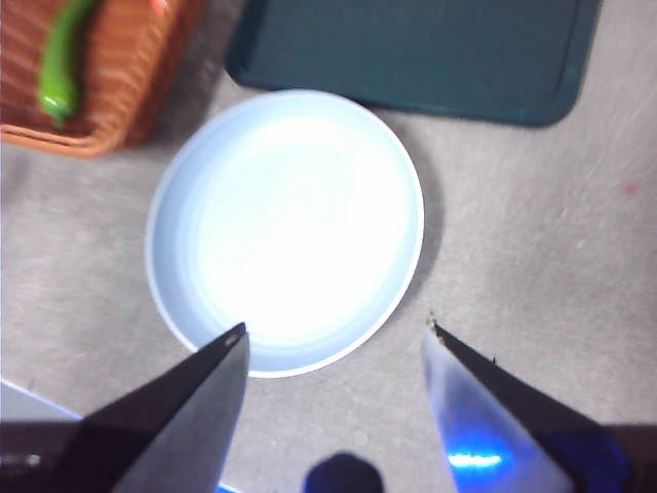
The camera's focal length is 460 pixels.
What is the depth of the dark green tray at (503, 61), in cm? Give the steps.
Physical size ≈ 26.6 cm
Edges: (226, 62), (585, 62)
Size in the image = 585 − 226 = 359 px
Depth = focal length × physical size / size in the image = 460 × 26.6 / 359 = 34.1 cm
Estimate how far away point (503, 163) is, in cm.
30.5
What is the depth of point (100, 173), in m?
0.40
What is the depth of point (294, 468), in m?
0.30
